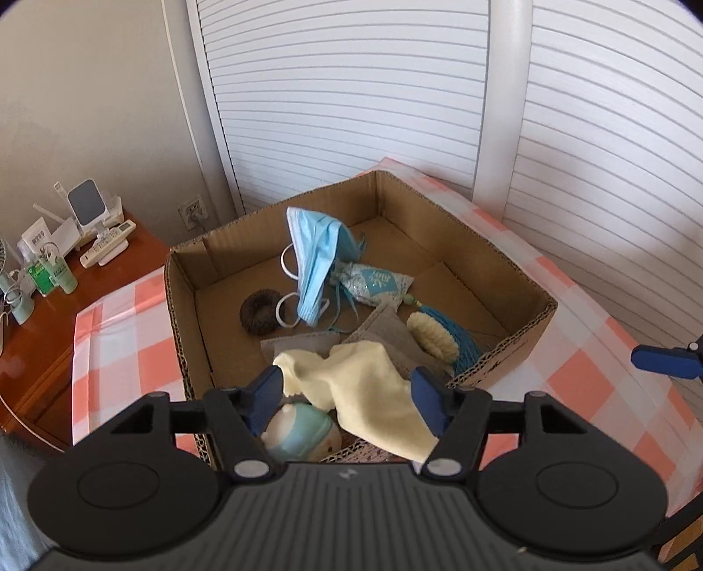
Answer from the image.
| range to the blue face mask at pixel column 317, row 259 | 25.9 cm |
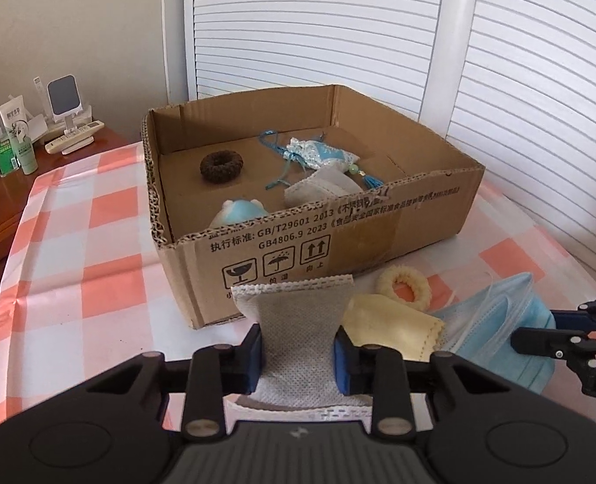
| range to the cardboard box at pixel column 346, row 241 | 21.0 cm |
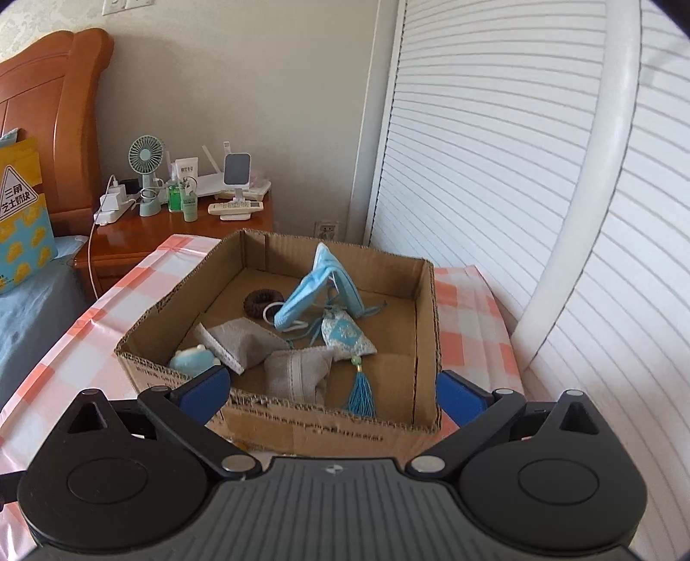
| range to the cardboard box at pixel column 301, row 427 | 20.6 cm |
